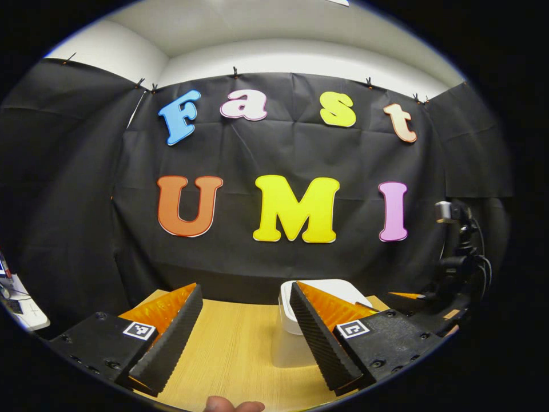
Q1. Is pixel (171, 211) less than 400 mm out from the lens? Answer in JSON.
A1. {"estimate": false}

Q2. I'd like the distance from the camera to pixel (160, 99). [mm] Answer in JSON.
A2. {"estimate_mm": 749}

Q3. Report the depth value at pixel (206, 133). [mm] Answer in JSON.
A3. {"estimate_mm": 717}

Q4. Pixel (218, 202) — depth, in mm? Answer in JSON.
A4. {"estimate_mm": 671}

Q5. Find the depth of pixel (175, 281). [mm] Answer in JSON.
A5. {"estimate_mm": 643}

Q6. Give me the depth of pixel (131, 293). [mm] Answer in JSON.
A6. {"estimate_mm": 635}

